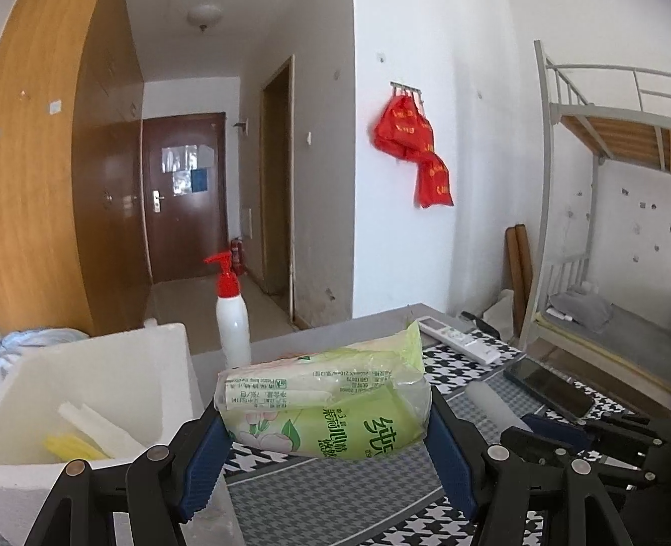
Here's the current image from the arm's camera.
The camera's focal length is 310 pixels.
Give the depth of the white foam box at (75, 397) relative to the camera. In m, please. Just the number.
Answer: 0.19
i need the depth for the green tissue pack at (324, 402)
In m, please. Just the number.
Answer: 0.09
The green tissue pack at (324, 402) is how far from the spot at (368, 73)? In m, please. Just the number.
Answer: 1.60
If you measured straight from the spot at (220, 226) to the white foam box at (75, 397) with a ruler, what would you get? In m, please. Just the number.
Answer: 3.72
